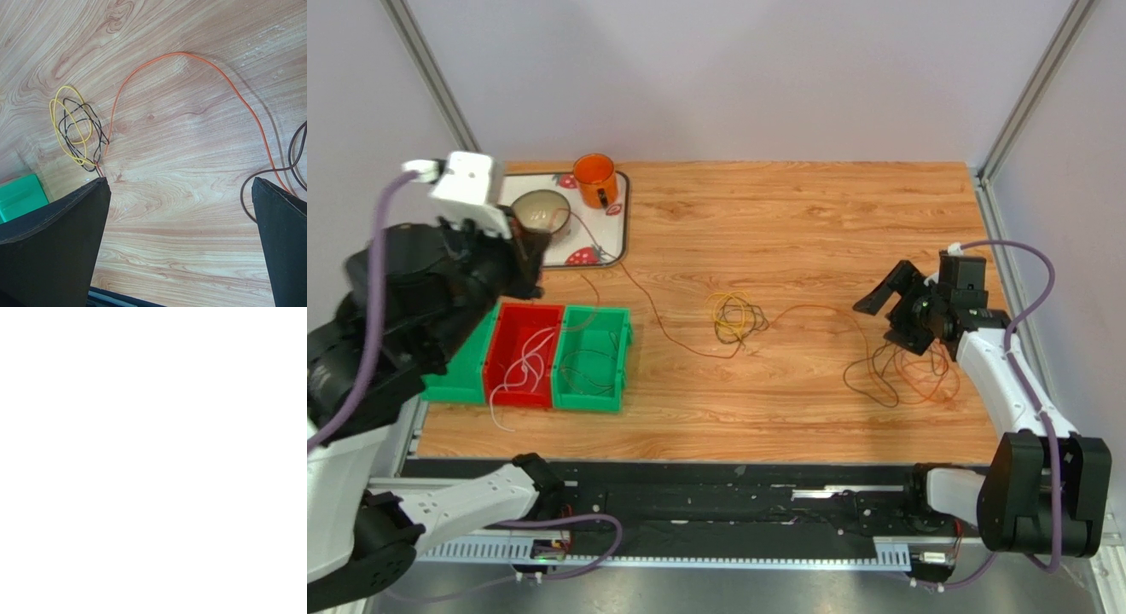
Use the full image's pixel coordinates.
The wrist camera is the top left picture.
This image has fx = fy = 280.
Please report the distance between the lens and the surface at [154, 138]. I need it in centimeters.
29 centimeters.
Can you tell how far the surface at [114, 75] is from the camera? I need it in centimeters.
30 centimeters, roughly.
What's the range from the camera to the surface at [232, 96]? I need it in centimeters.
The surface at [232, 96] sits about 22 centimeters away.
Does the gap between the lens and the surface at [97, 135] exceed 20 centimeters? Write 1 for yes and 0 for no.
1
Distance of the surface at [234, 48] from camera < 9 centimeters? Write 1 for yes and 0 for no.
0
